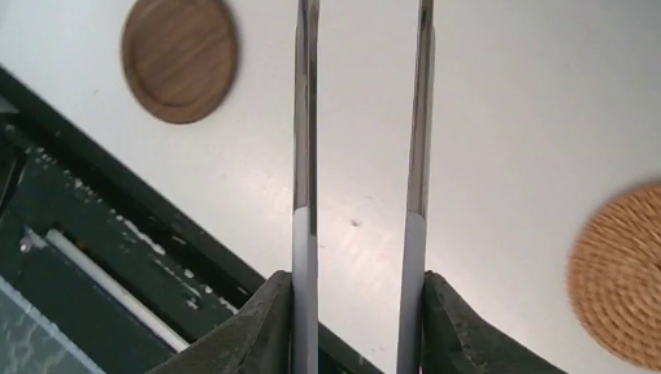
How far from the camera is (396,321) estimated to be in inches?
13.22

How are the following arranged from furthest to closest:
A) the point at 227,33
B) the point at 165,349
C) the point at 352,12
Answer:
1. the point at 165,349
2. the point at 227,33
3. the point at 352,12

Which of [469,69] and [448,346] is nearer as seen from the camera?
[448,346]

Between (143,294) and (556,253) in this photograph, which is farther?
(143,294)

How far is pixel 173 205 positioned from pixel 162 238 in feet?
0.085

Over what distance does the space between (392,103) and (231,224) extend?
0.136 metres

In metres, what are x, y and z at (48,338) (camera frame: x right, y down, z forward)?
(-0.226, 0.122, 0.457)

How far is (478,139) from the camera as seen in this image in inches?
12.03

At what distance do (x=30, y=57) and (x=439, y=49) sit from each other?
30.8 cm

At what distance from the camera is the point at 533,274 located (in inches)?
11.86

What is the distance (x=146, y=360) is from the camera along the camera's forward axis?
1.367ft

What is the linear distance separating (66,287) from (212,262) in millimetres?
133

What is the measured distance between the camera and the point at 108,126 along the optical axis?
41.0 centimetres

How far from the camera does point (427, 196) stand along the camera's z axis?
320 mm

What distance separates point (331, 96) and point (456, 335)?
25.6cm

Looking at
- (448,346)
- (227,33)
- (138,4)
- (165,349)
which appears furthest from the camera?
(165,349)

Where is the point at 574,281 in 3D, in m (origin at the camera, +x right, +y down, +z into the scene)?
(0.131, 0.050, 0.290)

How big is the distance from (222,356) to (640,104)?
260 mm

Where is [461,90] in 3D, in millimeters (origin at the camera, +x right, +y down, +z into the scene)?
(72, -53, 307)

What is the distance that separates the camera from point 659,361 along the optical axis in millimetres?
276

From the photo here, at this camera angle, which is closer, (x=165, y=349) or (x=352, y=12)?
(x=352, y=12)

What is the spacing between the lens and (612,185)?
11.03 inches

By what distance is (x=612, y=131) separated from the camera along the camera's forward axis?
278 mm
